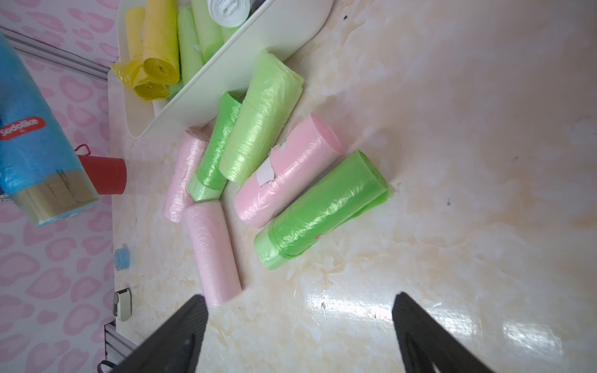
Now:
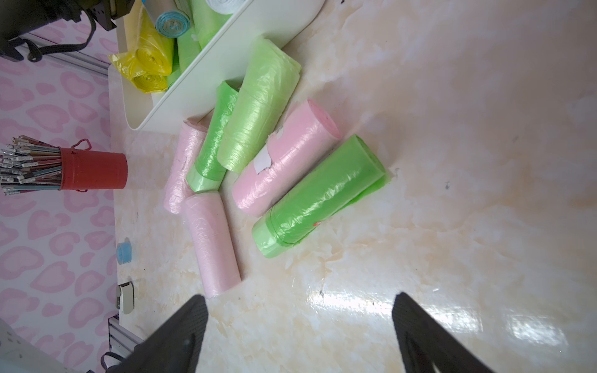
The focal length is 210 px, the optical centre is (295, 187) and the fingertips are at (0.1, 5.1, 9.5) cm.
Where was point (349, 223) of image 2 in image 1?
[351, 236]
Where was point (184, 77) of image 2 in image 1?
[187, 88]
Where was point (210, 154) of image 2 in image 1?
[212, 164]
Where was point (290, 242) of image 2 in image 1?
[292, 254]
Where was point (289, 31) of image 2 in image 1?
[292, 45]
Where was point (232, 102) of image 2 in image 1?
[235, 113]
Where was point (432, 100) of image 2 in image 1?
[433, 118]
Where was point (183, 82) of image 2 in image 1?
[186, 92]
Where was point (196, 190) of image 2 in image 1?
[197, 199]
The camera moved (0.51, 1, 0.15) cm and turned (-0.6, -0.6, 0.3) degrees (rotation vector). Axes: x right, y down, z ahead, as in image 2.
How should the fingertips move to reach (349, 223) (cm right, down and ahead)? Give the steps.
Same point in image 1: (351, 236)
Lens distortion: small, but non-square pixels can throw off triangulation
Depth by eye ≈ 21.4 cm
Right of the camera ≈ 5.5 cm
Down from the camera ≈ 3.5 cm
Offset = (right, down, depth) - fingertips = (5.5, 3.5, 21.4) - (0.1, 5.1, 9.5) = (5.4, -1.6, 11.9) cm
Is that point where the fingertips would close? no
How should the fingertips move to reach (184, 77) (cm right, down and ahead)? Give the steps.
Same point in image 1: (187, 88)
Lens distortion: small
Without the rotation = (187, 88) rotated by (0.6, 0.6, -0.3) degrees = (189, 86)
Parallax in y = 86 - 77 = 9 px, too small to triangulate
Depth by eye ≈ 24.6 cm
Right of the camera ≈ -13.0 cm
Down from the camera ≈ -12.0 cm
Offset = (right, down, depth) - fingertips = (-13.0, -12.0, 24.6) - (0.1, 5.1, 9.5) = (-13.1, -17.1, 15.1) cm
Is that point where the fingertips would close? no
